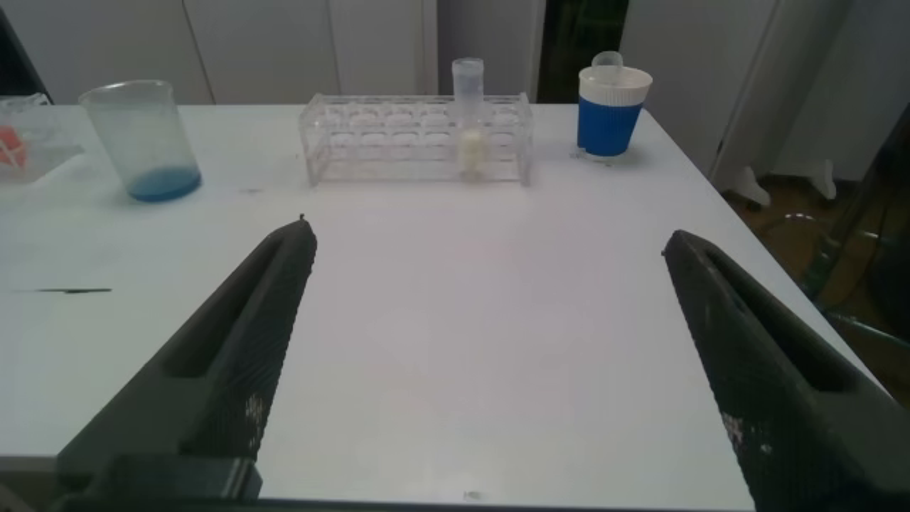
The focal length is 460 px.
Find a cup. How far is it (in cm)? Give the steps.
Position in the image: (614, 86)
Edges: (579, 94), (638, 116)
Size in the image = sqrt((638 - 579)^2 + (116 - 94)^2) = 63 px
Physical size: about 6.8 cm
Depth = focal length * physical size / size in the image = 460 * 6.8 / 63 = 49.7 cm
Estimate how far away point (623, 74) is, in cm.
51.8
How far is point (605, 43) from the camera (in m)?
2.449
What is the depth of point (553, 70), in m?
2.722
